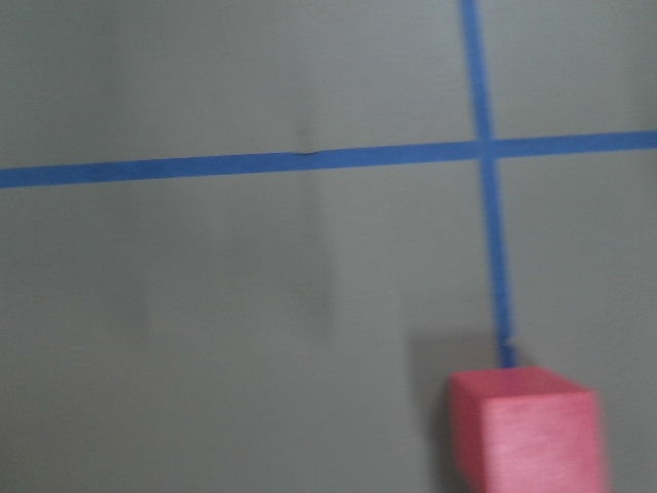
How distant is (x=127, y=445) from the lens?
0.249 m

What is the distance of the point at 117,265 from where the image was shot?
0.251 meters

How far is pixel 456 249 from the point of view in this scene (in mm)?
254

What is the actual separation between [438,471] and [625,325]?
129mm

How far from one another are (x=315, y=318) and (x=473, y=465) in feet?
0.337

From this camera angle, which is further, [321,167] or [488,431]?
[321,167]

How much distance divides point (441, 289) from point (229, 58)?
0.548 ft

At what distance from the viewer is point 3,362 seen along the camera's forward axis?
249mm

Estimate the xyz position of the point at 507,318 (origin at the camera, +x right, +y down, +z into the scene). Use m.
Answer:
(0.096, 0.038, 0.257)

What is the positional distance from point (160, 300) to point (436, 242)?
149 mm

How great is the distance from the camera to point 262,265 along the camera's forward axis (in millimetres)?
251

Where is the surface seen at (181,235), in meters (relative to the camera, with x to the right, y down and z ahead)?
(-0.078, -0.007, 0.251)

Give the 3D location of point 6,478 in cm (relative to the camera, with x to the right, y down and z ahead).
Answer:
(-16.9, 12.1, 24.8)

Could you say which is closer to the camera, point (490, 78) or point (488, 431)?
point (488, 431)

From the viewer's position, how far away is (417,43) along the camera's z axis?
25.5cm

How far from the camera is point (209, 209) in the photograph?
0.252m

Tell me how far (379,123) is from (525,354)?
0.483 ft

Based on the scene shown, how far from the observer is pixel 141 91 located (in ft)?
0.828

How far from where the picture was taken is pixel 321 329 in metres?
0.251

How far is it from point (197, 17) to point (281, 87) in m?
0.058

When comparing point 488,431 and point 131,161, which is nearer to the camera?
point 488,431
